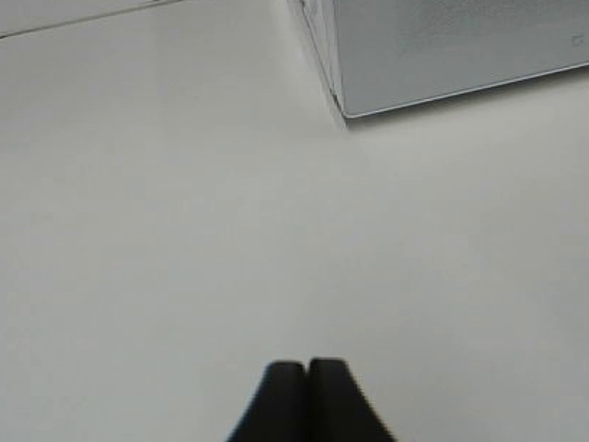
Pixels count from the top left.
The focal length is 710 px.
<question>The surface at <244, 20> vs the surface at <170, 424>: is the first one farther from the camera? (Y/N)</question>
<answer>Y.</answer>
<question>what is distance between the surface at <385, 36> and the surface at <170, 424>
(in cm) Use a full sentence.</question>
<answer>Going straight from the surface at <385, 36> to the surface at <170, 424> covers 28.7 cm.</answer>
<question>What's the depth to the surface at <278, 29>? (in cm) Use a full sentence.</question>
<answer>The picture puts the surface at <278, 29> at a depth of 64.6 cm.</answer>
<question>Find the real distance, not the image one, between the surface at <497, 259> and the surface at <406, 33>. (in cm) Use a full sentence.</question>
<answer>The distance of the surface at <497, 259> from the surface at <406, 33> is about 16.6 cm.</answer>
